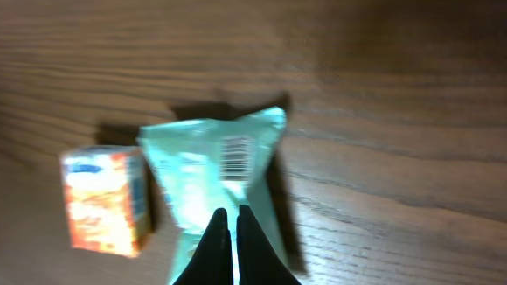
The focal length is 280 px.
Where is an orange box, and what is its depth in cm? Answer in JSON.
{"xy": [103, 179], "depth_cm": 18.5}
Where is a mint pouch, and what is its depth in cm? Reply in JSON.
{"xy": [208, 154], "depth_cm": 15.2}
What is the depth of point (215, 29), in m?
0.17
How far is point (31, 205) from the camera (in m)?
0.27
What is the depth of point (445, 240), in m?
0.14
